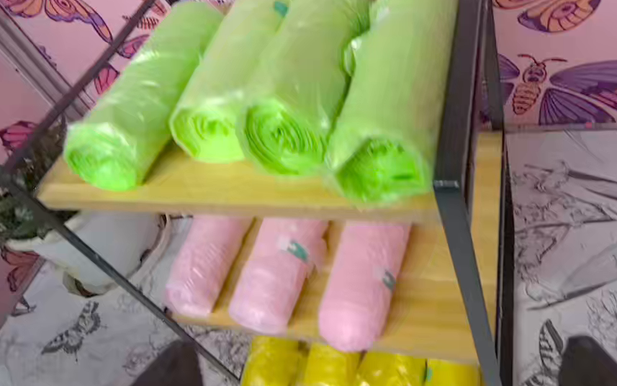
Which one is more in the foreground, pixel (517, 261) or pixel (51, 3)? pixel (517, 261)
How far off is pixel (299, 337) from whoever took this picture? 42.6 cm
Please report the distance between the lens and pixel (431, 317). 38.6 cm
How much is the distance from pixel (431, 317) to pixel (517, 261)? 23.2 cm
Give the depth of pixel (123, 260) relative to the camera. 75.0 cm
Please tell me the depth of pixel (566, 24) as seen from the camera. 53.9 cm
